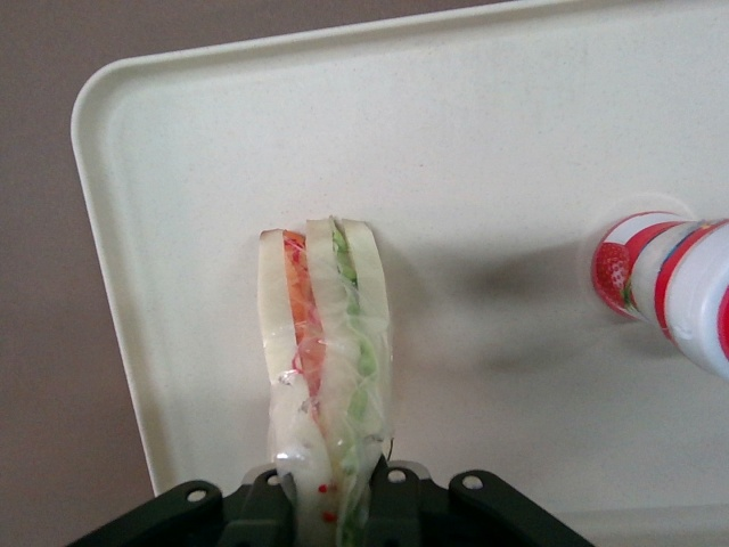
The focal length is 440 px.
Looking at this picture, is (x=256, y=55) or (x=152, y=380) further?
(x=152, y=380)

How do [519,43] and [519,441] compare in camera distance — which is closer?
[519,43]

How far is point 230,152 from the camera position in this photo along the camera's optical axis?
0.207 meters

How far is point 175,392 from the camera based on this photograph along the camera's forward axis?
9.13 inches

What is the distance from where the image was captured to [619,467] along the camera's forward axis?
0.228 m

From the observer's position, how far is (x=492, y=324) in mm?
217

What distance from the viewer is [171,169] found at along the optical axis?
210 mm

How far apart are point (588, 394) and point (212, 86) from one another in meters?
0.235

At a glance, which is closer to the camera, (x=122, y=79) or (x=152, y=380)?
(x=122, y=79)

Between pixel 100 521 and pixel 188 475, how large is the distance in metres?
0.064

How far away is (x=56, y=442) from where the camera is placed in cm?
24.5

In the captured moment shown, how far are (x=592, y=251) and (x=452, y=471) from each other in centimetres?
13.3

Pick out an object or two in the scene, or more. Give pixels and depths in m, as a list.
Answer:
- tray (512, 136): 0.199 m
- sandwich (325, 342): 0.137 m

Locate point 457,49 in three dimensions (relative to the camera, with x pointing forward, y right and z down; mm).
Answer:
(193, 39, -101)

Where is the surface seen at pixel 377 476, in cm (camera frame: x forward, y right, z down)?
(11.5, 0.2, 5.2)

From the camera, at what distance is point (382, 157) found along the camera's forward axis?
0.204 metres

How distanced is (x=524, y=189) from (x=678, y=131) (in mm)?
70

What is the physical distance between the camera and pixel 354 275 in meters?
0.159
